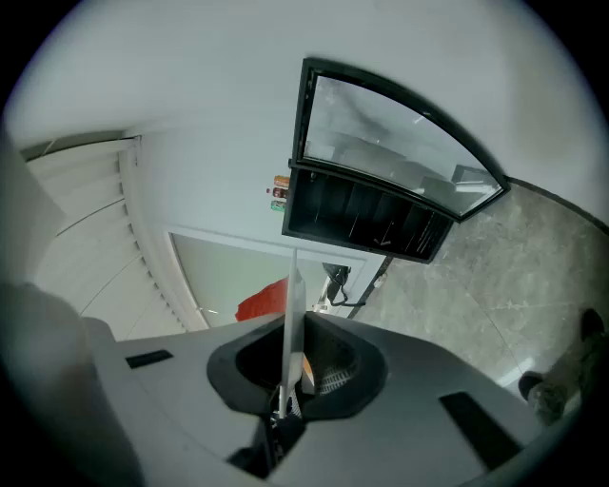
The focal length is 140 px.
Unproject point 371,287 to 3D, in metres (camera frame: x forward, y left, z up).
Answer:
(1.482, -0.749, -0.497)

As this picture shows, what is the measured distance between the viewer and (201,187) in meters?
0.92

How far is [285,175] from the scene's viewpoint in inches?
35.15

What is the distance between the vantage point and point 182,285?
169.9cm

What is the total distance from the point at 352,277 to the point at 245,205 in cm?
120.5

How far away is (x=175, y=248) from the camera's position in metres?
1.39

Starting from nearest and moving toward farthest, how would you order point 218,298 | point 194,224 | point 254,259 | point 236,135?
point 236,135 → point 194,224 → point 254,259 → point 218,298

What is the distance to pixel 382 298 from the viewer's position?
133.1 centimetres

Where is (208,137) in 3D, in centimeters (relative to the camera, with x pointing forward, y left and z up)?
(72.4, 63.6, 70.6)

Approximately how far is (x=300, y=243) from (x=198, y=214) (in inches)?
35.92

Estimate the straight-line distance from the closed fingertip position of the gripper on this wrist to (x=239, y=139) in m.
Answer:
1.04

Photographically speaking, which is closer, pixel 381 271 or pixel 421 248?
pixel 421 248

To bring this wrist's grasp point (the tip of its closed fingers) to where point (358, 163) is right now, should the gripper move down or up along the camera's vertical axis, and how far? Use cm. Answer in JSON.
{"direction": "up", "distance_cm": 35.9}

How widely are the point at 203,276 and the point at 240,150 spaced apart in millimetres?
1627

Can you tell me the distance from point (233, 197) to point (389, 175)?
0.99 m

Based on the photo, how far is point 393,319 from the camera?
3.651 feet

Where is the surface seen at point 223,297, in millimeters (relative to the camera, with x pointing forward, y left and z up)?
(1890, 1201, -799)

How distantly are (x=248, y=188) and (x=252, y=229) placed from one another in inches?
13.07

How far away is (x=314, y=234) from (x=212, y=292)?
6.333 feet

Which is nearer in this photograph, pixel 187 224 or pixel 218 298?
pixel 187 224

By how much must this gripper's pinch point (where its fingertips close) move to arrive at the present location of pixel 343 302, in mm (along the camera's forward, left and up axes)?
(1506, -468, -660)

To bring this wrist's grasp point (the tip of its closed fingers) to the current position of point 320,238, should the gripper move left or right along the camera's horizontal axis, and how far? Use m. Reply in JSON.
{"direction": "right", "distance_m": 0.090}

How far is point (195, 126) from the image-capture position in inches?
26.08

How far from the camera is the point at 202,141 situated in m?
0.73

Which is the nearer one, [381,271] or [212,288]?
[381,271]

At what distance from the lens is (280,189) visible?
36.66 inches

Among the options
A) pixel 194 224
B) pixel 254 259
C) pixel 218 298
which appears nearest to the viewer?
pixel 194 224
